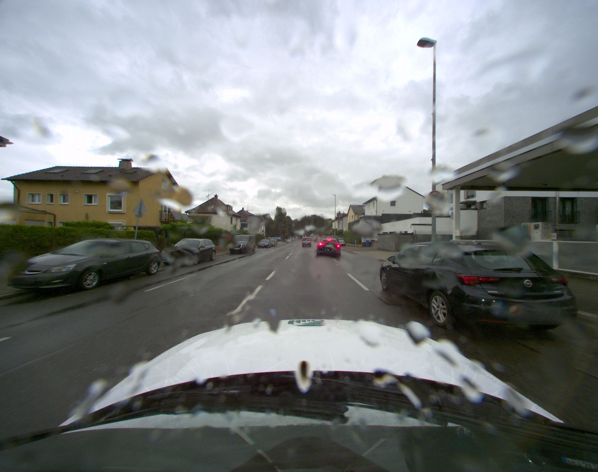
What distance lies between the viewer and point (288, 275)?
9.14 metres

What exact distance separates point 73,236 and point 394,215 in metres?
35.7

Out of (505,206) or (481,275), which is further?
(505,206)

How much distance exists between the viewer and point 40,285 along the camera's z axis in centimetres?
597

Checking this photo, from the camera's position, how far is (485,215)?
21164 millimetres

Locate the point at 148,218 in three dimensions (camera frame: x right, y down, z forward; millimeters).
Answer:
(-16391, -1737, 23777)

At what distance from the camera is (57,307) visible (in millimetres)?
5143

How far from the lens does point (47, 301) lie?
5.72 meters

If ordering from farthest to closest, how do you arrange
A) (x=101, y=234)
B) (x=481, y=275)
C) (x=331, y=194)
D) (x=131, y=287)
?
(x=331, y=194) > (x=101, y=234) > (x=131, y=287) > (x=481, y=275)

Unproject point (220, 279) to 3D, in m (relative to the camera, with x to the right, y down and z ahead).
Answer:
(-3.13, 1.67, 8.43)

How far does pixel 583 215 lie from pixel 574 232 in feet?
5.09

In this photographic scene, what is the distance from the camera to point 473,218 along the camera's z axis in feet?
72.0

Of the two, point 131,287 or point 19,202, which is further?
point 19,202

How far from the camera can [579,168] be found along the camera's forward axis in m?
10.4

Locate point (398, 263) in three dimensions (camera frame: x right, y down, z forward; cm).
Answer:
(233, 69, 549)

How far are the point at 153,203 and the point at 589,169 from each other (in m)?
32.9

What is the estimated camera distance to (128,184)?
21.9 m

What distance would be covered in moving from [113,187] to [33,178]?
794 centimetres

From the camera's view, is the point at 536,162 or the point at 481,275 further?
the point at 536,162

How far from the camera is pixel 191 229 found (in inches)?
753

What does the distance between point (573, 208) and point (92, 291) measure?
3201 cm

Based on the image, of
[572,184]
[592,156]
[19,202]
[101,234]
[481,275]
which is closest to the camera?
[481,275]

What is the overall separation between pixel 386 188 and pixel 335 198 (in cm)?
1140
